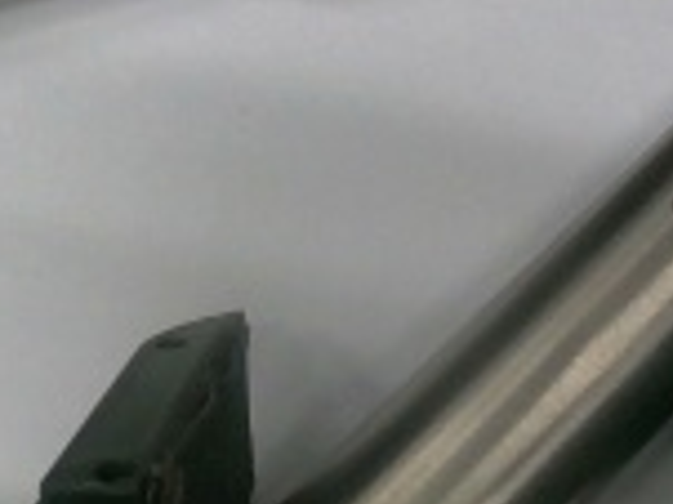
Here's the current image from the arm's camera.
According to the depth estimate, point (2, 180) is 5.1 inches from the camera.
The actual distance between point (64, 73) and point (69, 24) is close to 0.3 inches.
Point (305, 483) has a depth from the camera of 3.6 inches.
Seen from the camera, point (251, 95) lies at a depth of 5.3 inches.
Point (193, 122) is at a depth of 5.2 inches.
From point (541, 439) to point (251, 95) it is 2.6 inches.
